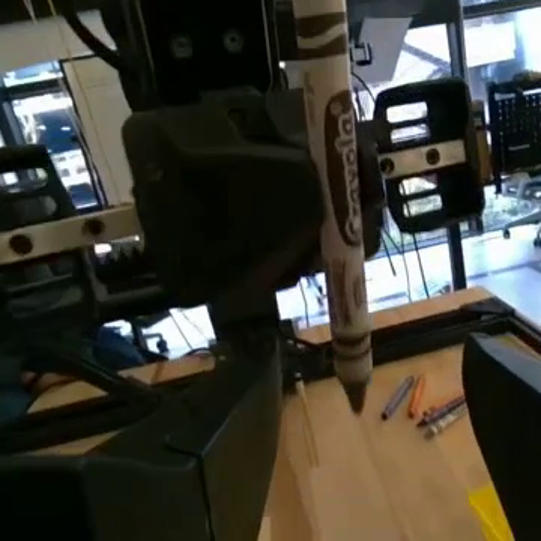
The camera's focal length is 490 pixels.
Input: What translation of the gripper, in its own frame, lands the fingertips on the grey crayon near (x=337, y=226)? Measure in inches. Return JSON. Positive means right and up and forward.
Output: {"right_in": -0.4, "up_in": 1.2, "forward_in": -0.2}
